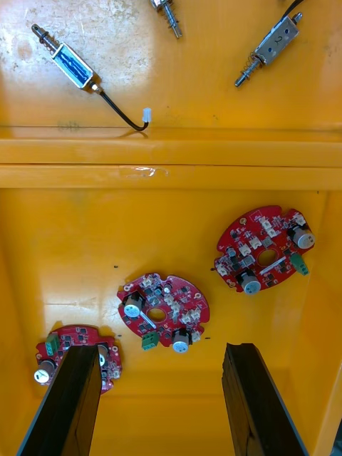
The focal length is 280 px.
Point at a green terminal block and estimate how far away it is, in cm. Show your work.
Location: (149, 340)
Endpoints: (142, 340), (158, 340)
Span in the image = 158 - 142 = 16 px
True span ≈ 1.7 cm
Depth = focal length × true span / span in the image = 280 × 1.7 / 16 = 29.8 cm
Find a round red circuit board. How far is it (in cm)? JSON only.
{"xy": [174, 303], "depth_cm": 27.2}
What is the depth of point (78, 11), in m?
0.200
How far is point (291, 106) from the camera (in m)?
0.224
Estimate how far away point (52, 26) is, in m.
0.203
